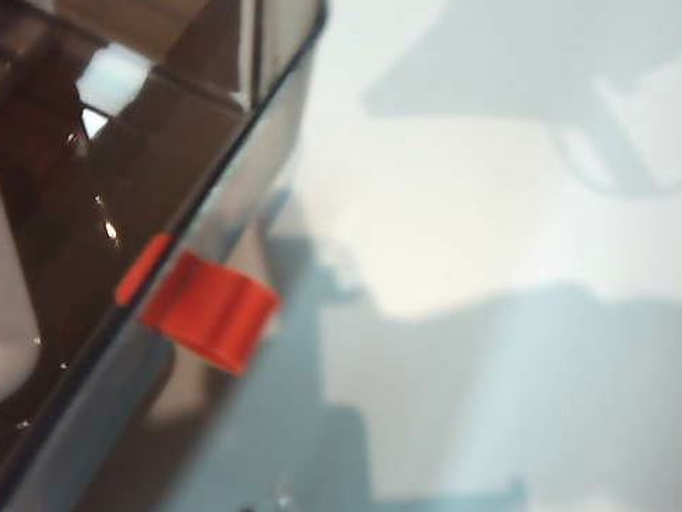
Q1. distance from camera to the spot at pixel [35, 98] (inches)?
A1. roughly 6.2 in

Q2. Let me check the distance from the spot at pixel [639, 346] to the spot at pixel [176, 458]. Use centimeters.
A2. roughly 18.4 cm

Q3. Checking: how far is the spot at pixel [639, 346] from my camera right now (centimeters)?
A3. roughly 25.7 cm

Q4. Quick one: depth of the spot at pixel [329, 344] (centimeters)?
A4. roughly 23.6 cm

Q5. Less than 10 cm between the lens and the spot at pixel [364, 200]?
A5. no

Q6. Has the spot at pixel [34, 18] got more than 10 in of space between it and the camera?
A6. no

